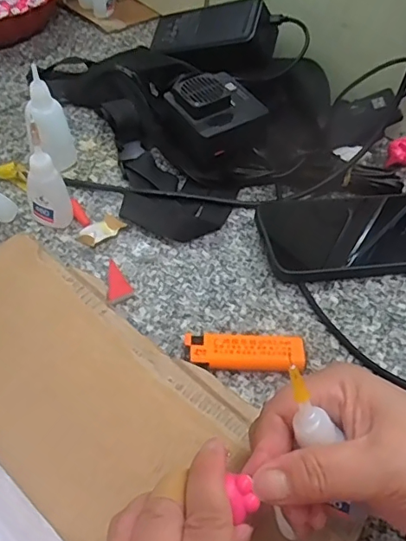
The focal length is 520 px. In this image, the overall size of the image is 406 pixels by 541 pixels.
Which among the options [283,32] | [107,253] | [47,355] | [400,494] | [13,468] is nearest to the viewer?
[400,494]

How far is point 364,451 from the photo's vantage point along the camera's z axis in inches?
8.50

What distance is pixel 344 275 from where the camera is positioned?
40.4 cm

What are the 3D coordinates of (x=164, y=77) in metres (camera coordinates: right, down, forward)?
(-0.040, -0.203, 0.542)

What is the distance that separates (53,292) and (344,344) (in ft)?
0.686

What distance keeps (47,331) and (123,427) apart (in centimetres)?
8.8

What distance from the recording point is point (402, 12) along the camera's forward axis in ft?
1.564

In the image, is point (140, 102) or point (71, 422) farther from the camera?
point (140, 102)

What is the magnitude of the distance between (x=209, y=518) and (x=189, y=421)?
0.114 metres

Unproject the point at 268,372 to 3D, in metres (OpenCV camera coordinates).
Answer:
(0.044, 0.068, 0.346)

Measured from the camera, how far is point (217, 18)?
0.536 m

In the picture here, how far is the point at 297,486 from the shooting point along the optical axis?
21.5cm

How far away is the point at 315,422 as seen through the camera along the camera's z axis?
0.226m

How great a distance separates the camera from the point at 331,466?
0.214 meters

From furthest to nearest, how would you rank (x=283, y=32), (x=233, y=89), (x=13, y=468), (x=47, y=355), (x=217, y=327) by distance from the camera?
(x=283, y=32) > (x=233, y=89) > (x=217, y=327) > (x=47, y=355) > (x=13, y=468)

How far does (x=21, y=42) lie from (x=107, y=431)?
0.533 meters

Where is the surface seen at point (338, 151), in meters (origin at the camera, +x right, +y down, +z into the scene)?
(0.129, -0.114, 0.493)

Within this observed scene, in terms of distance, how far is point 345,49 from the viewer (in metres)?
0.535

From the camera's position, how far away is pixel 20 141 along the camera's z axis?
509mm

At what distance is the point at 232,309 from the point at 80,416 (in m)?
0.133

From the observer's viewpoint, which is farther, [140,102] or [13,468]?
[140,102]

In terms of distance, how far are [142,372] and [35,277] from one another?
0.373ft

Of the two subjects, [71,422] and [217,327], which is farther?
[217,327]
